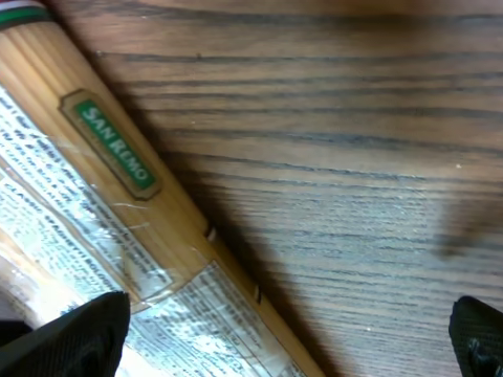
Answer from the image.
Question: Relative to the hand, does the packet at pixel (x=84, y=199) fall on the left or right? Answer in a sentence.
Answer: With the gripper as reference, the packet at pixel (x=84, y=199) sits to the left.

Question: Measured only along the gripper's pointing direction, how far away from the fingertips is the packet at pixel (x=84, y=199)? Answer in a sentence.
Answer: Projected onto the approach axis, the distance from the fingertips to the packet at pixel (x=84, y=199) comes to 0.017 metres.

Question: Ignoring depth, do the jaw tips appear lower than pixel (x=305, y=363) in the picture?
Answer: No.

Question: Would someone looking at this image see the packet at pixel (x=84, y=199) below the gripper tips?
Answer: No.

